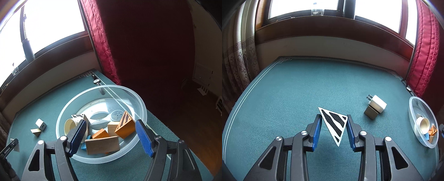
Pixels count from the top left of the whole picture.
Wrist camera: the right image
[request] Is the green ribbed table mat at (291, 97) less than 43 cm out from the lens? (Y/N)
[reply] Y
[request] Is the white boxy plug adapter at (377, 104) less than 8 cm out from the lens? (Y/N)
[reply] N
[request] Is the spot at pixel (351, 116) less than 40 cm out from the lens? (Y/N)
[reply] Y
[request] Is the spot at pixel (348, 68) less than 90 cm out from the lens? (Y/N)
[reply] Y
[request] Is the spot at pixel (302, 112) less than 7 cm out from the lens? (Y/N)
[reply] N
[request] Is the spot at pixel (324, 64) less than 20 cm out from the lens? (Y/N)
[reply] N
